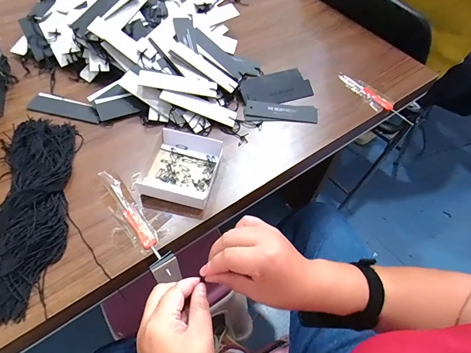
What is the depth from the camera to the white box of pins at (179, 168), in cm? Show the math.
Edges: (136, 182), (207, 201)
Real size across the line of sight ≈ 10.8 cm
Size in pixels = √((207 - 136)² + (201 - 182)²) = 73 px
Focal length ≈ 310 px
Distance from the camera = focal length · real size / size in pixels = 310 · 10.8 / 73 = 45.9 cm
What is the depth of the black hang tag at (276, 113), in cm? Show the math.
Edges: (244, 109), (317, 115)
Real size across the line of sight ≈ 12.9 cm
Size in pixels = √((317 - 244)² + (115 - 109)²) = 73 px
Distance from the camera = focal length · real size / size in pixels = 310 · 12.9 / 73 = 54.8 cm
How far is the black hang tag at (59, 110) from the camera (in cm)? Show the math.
Edges: (28, 103), (99, 118)
Real size across the line of sight ≈ 12.1 cm
Size in pixels = √((99 - 28)² + (118 - 103)²) = 73 px
Distance from the camera = focal length · real size / size in pixels = 310 · 12.1 / 73 = 51.4 cm
